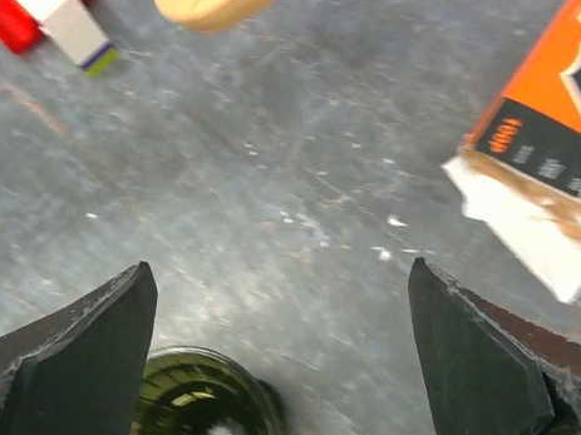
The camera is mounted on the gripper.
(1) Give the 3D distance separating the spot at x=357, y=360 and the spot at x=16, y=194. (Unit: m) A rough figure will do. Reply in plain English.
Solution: In the real scene, the spot at x=357, y=360 and the spot at x=16, y=194 are separated by 0.29 m, point to point.
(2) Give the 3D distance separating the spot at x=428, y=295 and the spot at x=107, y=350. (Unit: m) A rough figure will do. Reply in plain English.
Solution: In the real scene, the spot at x=428, y=295 and the spot at x=107, y=350 are separated by 0.07 m, point to point.
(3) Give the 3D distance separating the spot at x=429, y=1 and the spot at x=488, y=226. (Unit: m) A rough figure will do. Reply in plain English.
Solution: In the real scene, the spot at x=429, y=1 and the spot at x=488, y=226 are separated by 0.19 m, point to point.
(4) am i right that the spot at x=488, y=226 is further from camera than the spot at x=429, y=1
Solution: nope
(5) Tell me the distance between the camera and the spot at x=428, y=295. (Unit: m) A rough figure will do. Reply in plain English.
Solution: In this image, the depth of the spot at x=428, y=295 is roughly 0.13 m.
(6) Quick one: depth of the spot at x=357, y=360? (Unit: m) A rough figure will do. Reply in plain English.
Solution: The range from the camera to the spot at x=357, y=360 is 0.35 m.
